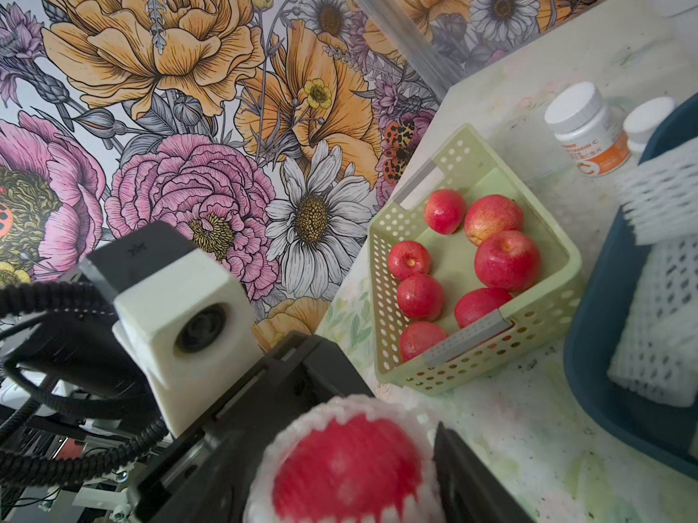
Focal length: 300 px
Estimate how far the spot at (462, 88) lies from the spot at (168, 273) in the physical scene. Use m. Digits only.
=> 0.752
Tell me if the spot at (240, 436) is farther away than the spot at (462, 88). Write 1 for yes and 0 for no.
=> 0
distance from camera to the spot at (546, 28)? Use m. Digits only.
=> 0.556
